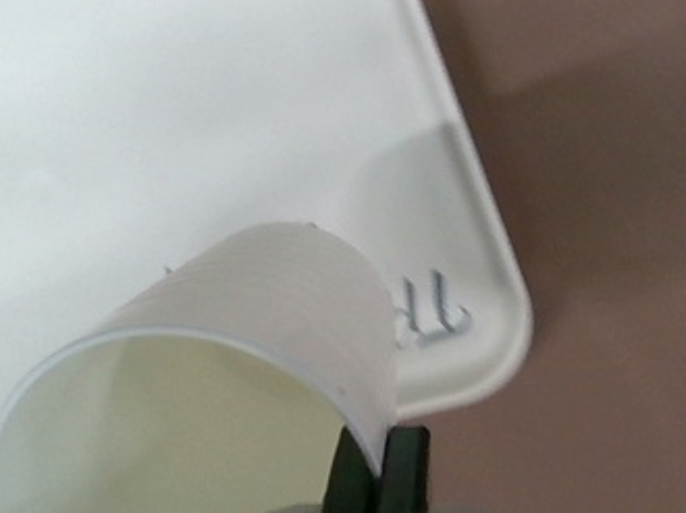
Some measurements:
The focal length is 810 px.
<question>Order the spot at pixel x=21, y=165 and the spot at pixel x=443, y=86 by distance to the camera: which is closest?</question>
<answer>It looks like the spot at pixel x=443, y=86 is nearer.</answer>
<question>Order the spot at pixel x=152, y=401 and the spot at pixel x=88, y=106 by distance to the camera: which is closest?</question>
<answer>It looks like the spot at pixel x=152, y=401 is nearer.</answer>
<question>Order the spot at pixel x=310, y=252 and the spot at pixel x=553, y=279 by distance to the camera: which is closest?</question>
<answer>It looks like the spot at pixel x=310, y=252 is nearer.</answer>
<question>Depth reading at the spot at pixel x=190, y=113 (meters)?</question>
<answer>It's 0.265 meters away.</answer>
